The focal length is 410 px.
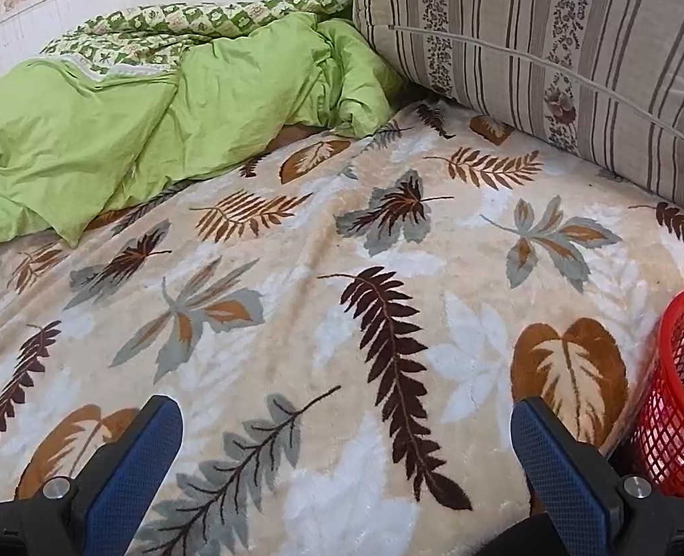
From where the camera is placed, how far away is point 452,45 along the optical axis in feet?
1.953

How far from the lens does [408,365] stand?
27.8 cm

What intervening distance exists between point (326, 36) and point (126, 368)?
74.7cm

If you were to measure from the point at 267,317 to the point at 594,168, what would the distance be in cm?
48.2

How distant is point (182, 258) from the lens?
458 mm

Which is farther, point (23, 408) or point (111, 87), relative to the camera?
point (111, 87)

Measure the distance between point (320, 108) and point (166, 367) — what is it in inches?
24.45

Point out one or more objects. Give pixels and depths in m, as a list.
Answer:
- green quilt [81, 139]: 0.547 m
- leaf-patterned blanket [349, 306]: 0.344 m
- striped cushion [570, 45]: 0.416 m

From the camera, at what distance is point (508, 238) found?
388 mm

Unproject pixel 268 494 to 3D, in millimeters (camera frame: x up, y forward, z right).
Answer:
(-128, 216, -44)

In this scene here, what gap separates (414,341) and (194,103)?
0.605 meters

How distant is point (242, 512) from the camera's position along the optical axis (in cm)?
20.8

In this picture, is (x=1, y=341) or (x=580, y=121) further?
(x=580, y=121)

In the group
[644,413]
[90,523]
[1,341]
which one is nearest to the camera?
[90,523]

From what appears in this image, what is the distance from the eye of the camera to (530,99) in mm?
533

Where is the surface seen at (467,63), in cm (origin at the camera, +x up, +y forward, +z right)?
(35.7, 59.6, 20.7)

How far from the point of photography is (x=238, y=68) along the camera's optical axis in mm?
676

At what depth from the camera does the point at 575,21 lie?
0.390 m
